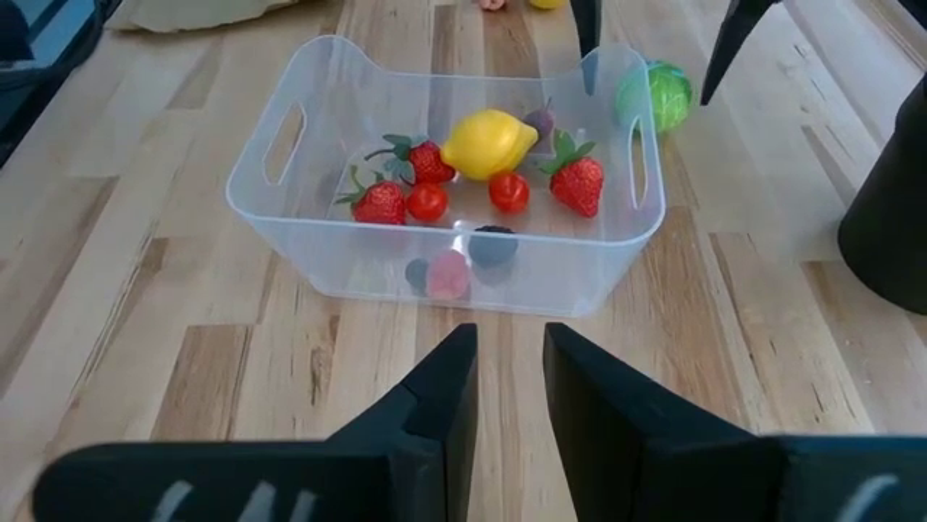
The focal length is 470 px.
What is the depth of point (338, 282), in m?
0.26
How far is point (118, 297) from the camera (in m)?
0.28
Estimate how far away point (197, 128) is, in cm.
35.6
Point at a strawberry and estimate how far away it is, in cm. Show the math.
Pixel: (577, 180)
Opposite edges: (548, 164), (603, 184)
Size in pixels = sqrt((603 - 548)**2 + (184 - 164)**2) = 59 px
Actual size ~ 3.8 cm
Distance from the camera = focal length * actual size / size in pixels = 470 * 3.8 / 59 = 30.3 cm
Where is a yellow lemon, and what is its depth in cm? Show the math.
Pixel: (490, 142)
Opposite edges: (468, 178), (508, 114)
Size in pixels = sqrt((508 - 468)**2 + (178 - 114)**2) = 75 px
Actual size ~ 4.5 cm
Distance from the camera = focal length * actual size / size in pixels = 470 * 4.5 / 75 = 28.2 cm
